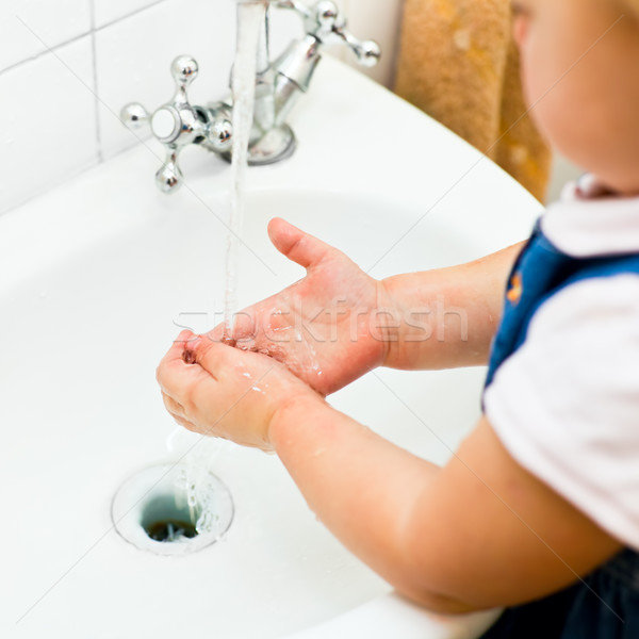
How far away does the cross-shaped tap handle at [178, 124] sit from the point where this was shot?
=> About 0.691 metres
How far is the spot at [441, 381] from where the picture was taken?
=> About 0.741 metres
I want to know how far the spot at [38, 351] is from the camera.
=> About 0.694 metres
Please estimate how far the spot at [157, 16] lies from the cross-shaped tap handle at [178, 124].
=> About 0.066 metres
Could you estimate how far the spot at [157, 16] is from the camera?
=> About 0.718 metres
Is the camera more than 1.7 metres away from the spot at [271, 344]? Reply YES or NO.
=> NO
